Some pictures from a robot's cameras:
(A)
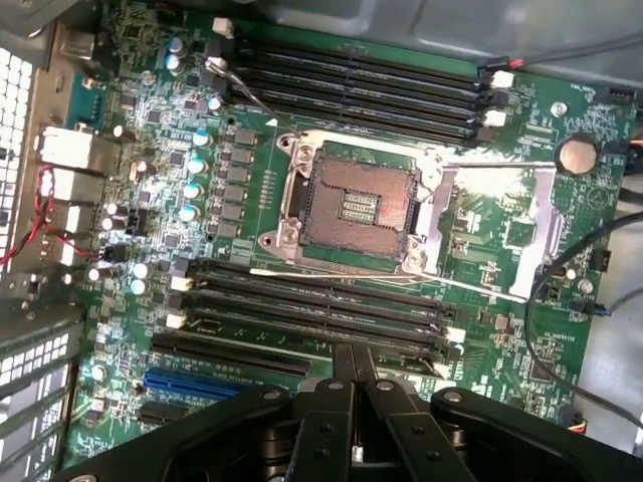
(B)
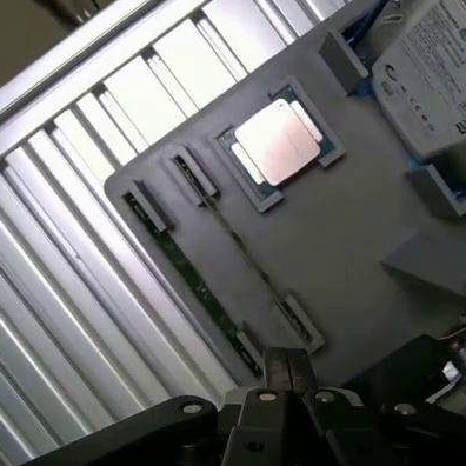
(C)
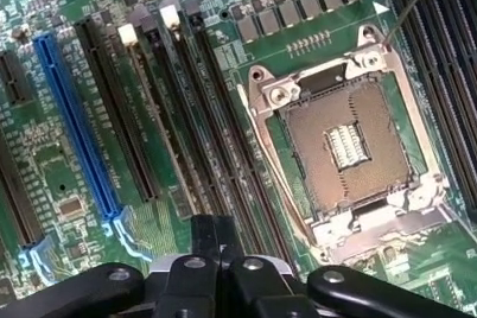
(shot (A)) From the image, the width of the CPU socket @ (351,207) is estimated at fifty-seven millimetres.
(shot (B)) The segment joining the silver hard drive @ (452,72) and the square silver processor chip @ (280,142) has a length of one hundred five millimetres.
